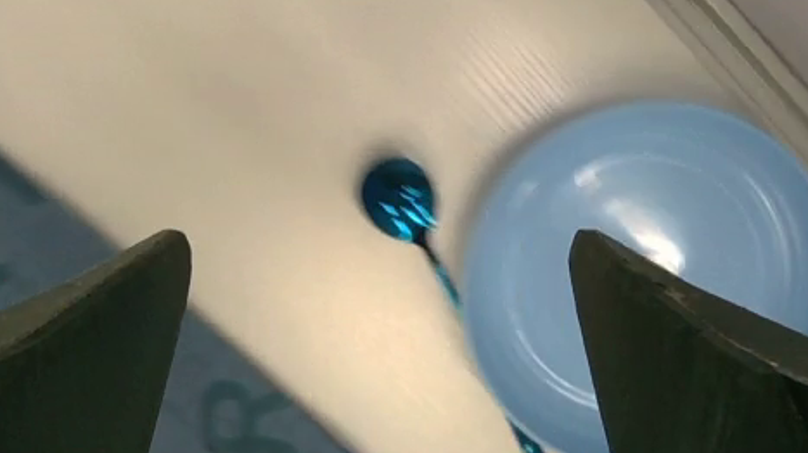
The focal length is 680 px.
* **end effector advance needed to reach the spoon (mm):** 132
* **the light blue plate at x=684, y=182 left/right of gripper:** right
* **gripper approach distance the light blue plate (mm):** 142
